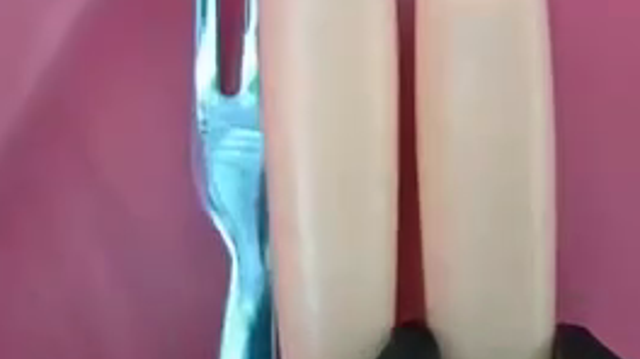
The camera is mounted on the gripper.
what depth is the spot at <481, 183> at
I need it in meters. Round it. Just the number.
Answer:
0.09
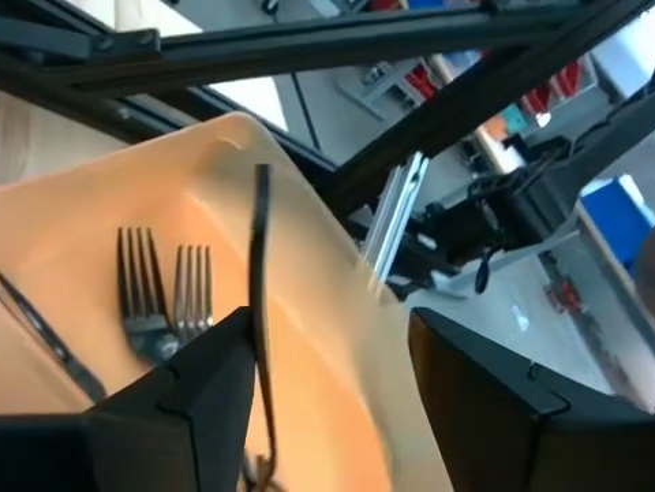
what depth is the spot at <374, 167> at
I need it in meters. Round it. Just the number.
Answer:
0.35
